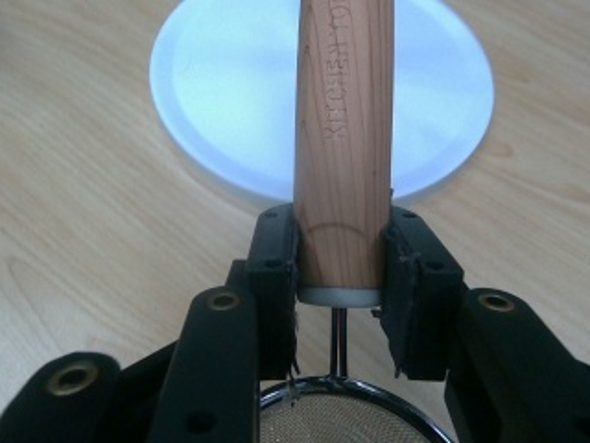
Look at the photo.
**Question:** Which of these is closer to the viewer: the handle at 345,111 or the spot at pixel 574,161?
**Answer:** The handle at 345,111 sits closer.

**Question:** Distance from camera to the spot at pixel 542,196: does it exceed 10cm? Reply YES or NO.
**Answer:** YES.

